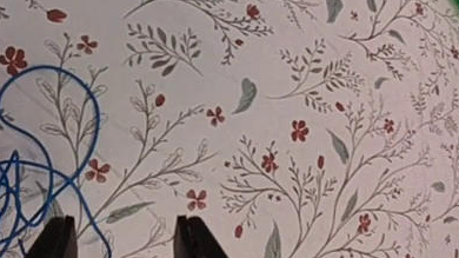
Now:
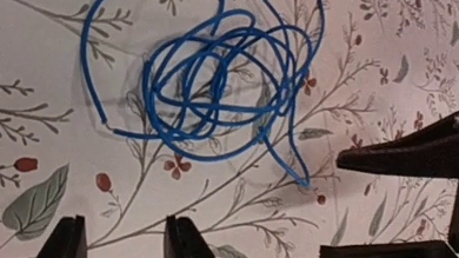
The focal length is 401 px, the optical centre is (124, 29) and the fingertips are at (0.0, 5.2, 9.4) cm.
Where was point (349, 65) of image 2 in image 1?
[153, 130]
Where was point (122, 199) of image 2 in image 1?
out of view
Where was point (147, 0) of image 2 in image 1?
out of view
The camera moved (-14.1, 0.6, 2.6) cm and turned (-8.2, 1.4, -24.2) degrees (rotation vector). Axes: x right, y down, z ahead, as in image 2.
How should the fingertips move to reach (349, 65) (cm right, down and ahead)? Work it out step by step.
Same point in image 1: (153, 130)
Lens distortion: too large to triangulate
Depth by eye ≈ 21.3 cm
Right of the camera ≈ 13.4 cm
Down from the camera ≈ 2.1 cm
Offset = (right, down, depth) − fingertips = (13.4, 2.1, 21.3) − (0.0, 5.2, 9.4) = (13.4, -3.1, 11.9) cm
Between the fingers? no
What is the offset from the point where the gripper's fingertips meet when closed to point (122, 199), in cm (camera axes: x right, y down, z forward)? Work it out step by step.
Same point in image 1: out of view, so can't triangulate
Depth by eye ≈ 14.8 cm
Right of the camera ≈ -0.1 cm
Down from the camera ≈ 6.7 cm
Offset = (right, down, depth) − fingertips = (-0.1, 6.7, 14.8) − (0.0, 5.2, 9.4) = (-0.1, 1.5, 5.4) cm
Between the fingers? no
